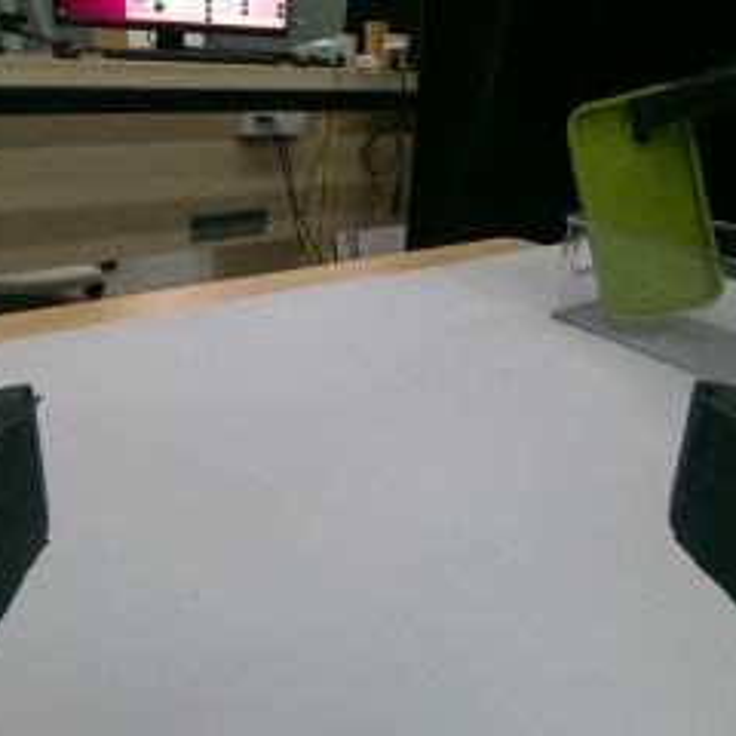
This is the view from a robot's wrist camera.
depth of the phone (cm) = 46
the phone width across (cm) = 8
